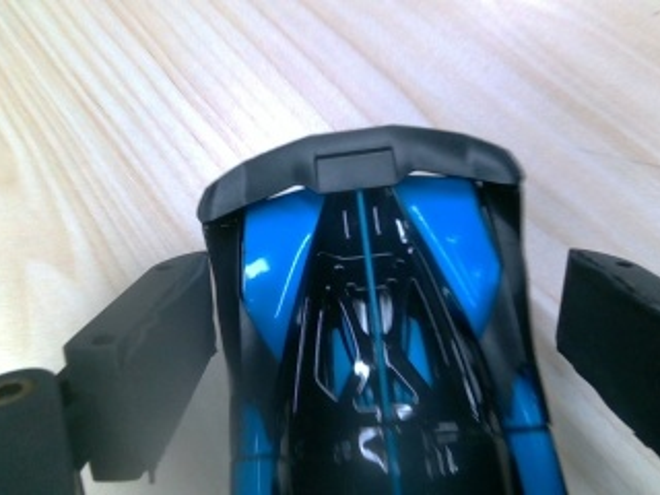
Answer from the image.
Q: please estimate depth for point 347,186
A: 8.4 cm
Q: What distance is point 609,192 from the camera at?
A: 12.3 cm
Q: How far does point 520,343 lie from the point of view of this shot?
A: 7.9 cm
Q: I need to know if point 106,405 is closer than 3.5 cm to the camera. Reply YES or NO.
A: NO
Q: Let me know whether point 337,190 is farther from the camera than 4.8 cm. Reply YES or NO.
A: YES
